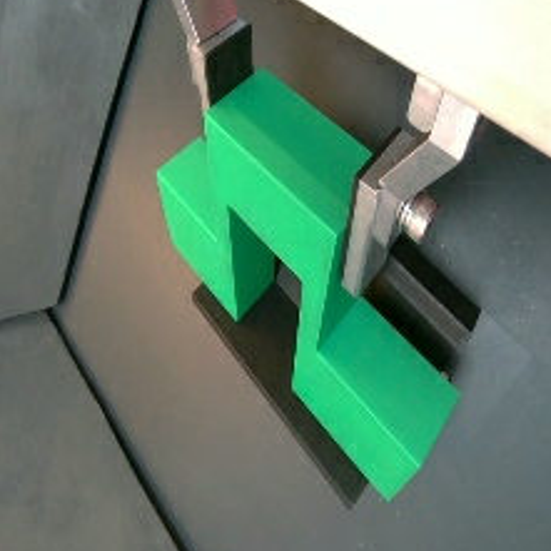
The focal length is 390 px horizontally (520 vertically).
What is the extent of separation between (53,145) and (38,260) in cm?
8.1

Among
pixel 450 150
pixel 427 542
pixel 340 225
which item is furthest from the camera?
pixel 427 542

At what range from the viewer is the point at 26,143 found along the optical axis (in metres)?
0.298

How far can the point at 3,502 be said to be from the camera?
0.977 ft

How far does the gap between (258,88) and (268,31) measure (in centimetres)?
9.5

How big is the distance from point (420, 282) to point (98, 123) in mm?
260

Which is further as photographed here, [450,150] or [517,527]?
[517,527]

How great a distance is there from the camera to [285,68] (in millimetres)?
226

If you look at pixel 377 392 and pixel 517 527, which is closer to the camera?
pixel 377 392

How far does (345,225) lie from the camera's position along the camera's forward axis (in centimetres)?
12.0

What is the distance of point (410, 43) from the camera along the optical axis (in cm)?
7.3

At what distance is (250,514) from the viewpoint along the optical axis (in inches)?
10.19

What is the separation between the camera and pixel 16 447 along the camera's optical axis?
31.5 cm

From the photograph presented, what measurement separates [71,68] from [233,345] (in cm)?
20.4

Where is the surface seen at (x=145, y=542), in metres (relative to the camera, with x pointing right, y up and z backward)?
(-0.098, -0.152, -0.289)

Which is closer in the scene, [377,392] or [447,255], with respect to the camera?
[377,392]

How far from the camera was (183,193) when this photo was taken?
0.199 m

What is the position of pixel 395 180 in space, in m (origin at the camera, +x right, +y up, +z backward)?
(0.031, 0.019, -0.102)

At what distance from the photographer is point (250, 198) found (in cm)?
14.6

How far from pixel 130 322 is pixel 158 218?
7.1cm

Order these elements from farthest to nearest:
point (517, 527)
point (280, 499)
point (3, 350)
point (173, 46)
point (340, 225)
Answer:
1. point (3, 350)
2. point (173, 46)
3. point (280, 499)
4. point (517, 527)
5. point (340, 225)

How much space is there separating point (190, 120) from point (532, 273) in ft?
0.688

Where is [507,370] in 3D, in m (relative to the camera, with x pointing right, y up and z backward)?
(0.106, -0.033, -0.177)
